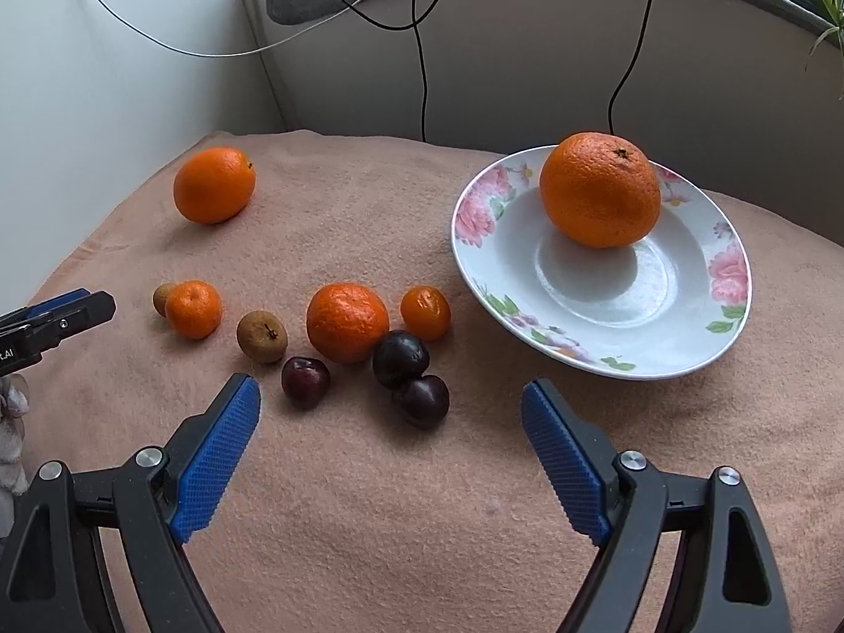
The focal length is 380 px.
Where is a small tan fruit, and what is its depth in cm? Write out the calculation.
Pixel: (263, 338)
Edges: (261, 310), (261, 362)
Span in the image = 362 - 310 = 52 px
True span ≈ 2.7 cm
Distance = focal length × true span / span in the image = 380 × 2.7 / 52 = 19.7 cm
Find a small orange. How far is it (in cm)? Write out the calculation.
Pixel: (346, 314)
Edges: (306, 322), (388, 322)
Span in the image = 388 - 306 = 82 px
True span ≈ 3.9 cm
Distance = focal length × true span / span in the image = 380 × 3.9 / 82 = 18.1 cm
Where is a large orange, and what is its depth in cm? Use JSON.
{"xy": [599, 188], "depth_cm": 16.9}
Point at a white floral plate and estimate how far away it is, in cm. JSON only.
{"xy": [657, 308], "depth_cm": 16.7}
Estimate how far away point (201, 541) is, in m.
0.129
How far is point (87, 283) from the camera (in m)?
0.288
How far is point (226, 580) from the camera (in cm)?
11.6
